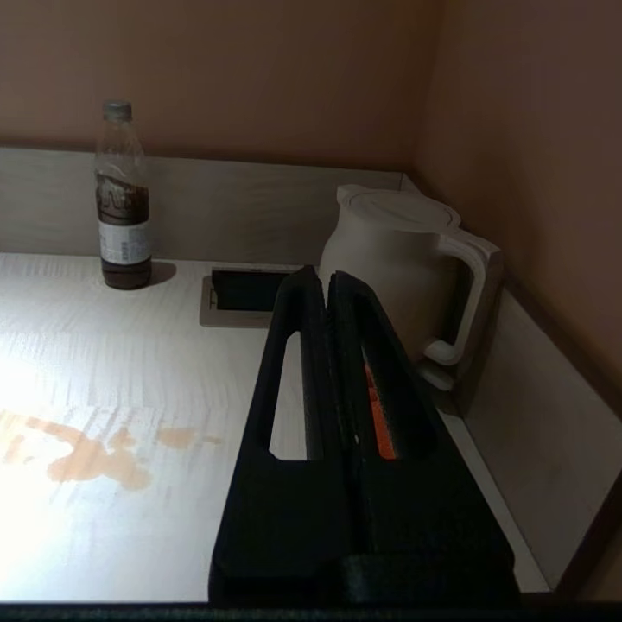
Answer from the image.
At full length, the dark-filled bottle near (x=120, y=158) measures close to 9 inches.
The segment joining the white kettle near (x=396, y=244) and the dark-filled bottle near (x=120, y=158) has a length of 14 inches.
The range from the camera to the dark-filled bottle near (x=120, y=158) is 25 inches.
The estimated width of the dark-filled bottle near (x=120, y=158) is 2 inches.
